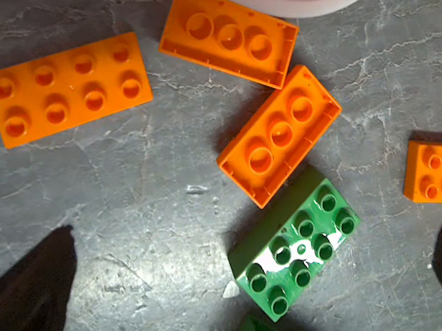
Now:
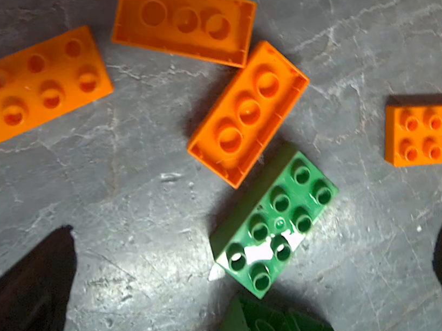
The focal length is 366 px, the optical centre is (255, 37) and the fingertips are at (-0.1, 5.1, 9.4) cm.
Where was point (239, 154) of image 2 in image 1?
[267, 174]
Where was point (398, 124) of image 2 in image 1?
[421, 160]
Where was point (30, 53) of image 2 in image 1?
[77, 53]
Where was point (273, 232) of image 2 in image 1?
[294, 257]
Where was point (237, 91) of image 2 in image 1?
[271, 111]
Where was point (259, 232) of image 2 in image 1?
[282, 255]
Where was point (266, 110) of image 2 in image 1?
[297, 133]
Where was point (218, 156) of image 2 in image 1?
[247, 173]
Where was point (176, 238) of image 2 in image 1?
[196, 251]
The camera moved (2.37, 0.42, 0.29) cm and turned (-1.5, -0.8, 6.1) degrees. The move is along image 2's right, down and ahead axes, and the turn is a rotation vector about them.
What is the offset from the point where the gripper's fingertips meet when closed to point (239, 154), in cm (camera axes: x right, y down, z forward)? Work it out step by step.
In image 1: (267, 174)
Lens distortion: small
With the camera's turn undone = (267, 174) rotated by (1.5, 0.8, -6.1) degrees = (286, 161)
Disparity in x = 286 − 239 = 47 px
Pixels from centre = 286 − 255 = 31 px
Depth = (focal length × move right − pixels from centre × move ahead) ÷ disparity = (366 × 2.37 − 31 × 0.29) ÷ 47 = (867.42 − 8.99) ÷ 47 = 858.43 ÷ 47 = 18.3 cm
Right of the camera ≈ -0.8 cm
Down from the camera ≈ 5.5 cm
From the fingertips = (right, down, depth) − fingertips = (-0.8, 5.5, 18.3) − (-0.1, 5.1, 9.4) = (-0.7, 0.4, 8.9) cm
Would the fingertips close on that exact spot? no
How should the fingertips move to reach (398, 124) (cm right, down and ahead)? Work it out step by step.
In image 1: (421, 160)
Lens distortion: small
With the camera's turn undone = (421, 160) rotated by (1.5, 0.8, -6.1) degrees = (438, 132)
Disparity in x = 438 − 398 = 40 px
Pixels from centre = 438 − 255 = 183 px
Depth = (focal length × move right − pixels from centre × move ahead) ÷ disparity = (366 × 2.37 − 183 × 0.29) ÷ 40 = (867.42 − 53.07) ÷ 40 = 814.35 ÷ 40 = 20.4 cm
Right of the camera ≈ 8.0 cm
Down from the camera ≈ 4.5 cm
From the fingertips = (right, down, depth) − fingertips = (8.0, 4.5, 20.4) − (-0.1, 5.1, 9.4) = (8.1, -0.6, 11.0) cm
Would the fingertips close on that exact spot? no
